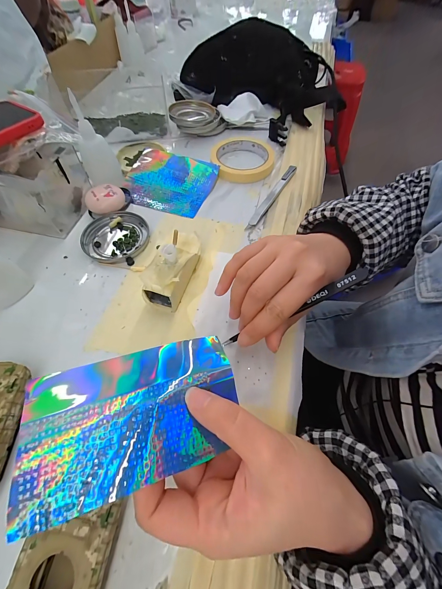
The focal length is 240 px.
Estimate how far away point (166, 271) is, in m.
0.235
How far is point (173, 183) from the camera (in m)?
0.348
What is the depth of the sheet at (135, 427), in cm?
14.6
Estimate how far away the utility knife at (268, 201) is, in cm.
33.6
